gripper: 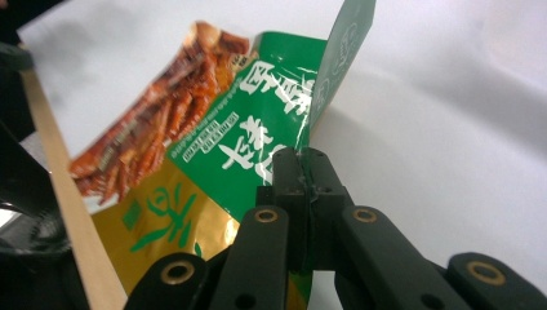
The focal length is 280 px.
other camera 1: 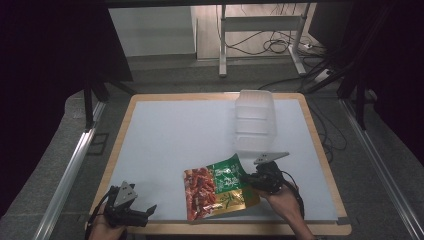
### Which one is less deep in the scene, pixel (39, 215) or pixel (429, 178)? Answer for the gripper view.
Pixel (429, 178)

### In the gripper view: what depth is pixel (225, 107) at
Approximately 7.5 inches

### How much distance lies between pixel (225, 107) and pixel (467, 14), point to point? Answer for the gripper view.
Approximately 6.8 inches

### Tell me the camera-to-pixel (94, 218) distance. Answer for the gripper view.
Approximately 7.1 inches

